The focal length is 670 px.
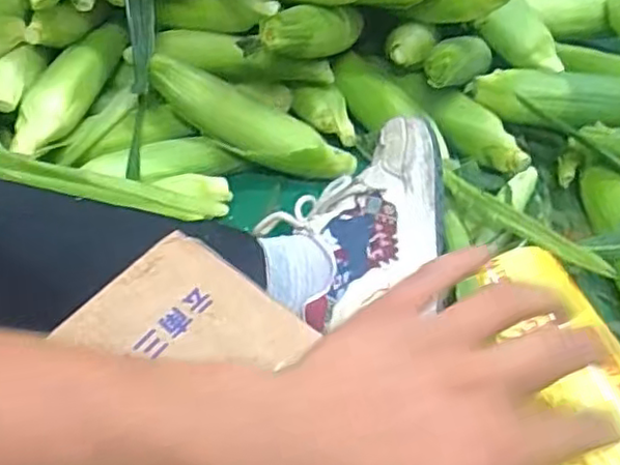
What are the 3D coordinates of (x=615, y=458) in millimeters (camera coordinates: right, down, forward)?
(203, 150, 495)

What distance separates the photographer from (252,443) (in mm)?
267

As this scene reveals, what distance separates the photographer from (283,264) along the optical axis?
598 mm

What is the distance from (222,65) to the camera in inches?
29.33

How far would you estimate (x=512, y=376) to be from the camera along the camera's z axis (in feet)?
0.965

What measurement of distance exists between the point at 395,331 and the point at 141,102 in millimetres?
495

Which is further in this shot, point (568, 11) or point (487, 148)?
point (568, 11)

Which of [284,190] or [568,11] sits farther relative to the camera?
[568,11]

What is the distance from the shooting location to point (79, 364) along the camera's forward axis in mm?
259

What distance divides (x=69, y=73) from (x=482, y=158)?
1.507 feet

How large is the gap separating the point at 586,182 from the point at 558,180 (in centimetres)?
2.7

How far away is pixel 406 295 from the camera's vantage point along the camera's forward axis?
32.3 centimetres

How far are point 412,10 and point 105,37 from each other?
350mm

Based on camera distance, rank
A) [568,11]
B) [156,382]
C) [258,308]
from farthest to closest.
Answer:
1. [568,11]
2. [258,308]
3. [156,382]

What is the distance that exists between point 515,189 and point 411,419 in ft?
1.519

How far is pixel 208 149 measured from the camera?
2.366 feet

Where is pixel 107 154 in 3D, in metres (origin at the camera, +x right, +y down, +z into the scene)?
(-0.215, -0.082, 0.689)

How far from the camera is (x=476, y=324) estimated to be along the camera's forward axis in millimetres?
306

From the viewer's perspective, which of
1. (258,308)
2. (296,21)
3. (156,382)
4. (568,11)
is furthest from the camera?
(568,11)

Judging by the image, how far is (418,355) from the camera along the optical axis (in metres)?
0.298

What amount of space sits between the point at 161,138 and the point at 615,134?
47.9 cm

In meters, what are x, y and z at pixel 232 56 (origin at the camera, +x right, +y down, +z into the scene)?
(-0.087, -0.199, 0.737)

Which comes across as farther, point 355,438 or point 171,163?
point 171,163
